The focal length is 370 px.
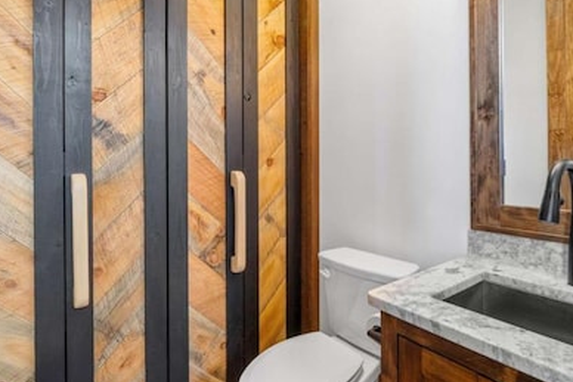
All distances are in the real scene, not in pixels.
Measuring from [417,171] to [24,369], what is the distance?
1586mm

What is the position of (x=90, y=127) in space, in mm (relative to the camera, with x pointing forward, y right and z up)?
(1364, -713, 239)

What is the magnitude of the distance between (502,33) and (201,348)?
1.75 meters

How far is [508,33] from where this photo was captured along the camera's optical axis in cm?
122

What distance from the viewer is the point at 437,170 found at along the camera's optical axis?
56.9 inches

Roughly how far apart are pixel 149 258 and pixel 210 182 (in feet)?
1.32

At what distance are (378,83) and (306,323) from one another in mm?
1328

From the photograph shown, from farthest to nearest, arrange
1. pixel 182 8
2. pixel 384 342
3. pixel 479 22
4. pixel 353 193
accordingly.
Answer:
pixel 353 193 > pixel 182 8 > pixel 479 22 > pixel 384 342

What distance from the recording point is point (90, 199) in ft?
4.55

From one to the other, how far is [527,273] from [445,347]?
1.67 ft

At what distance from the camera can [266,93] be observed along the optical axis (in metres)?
1.83

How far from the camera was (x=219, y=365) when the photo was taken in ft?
5.80

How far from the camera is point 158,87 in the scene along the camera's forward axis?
1.49m

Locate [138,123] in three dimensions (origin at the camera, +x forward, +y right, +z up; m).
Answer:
(1.47, -0.59, 0.28)

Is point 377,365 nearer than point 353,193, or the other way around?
point 377,365

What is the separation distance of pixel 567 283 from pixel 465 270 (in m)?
0.28

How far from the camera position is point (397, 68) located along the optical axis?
1.54 m

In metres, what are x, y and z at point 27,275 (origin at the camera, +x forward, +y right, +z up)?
(1.30, -0.87, -0.28)

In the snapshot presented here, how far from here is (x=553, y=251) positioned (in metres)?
1.15

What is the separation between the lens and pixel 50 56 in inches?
50.1

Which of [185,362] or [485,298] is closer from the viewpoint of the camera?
[485,298]

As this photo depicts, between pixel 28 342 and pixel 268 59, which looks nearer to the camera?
pixel 28 342

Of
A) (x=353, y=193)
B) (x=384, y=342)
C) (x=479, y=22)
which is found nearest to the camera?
(x=384, y=342)
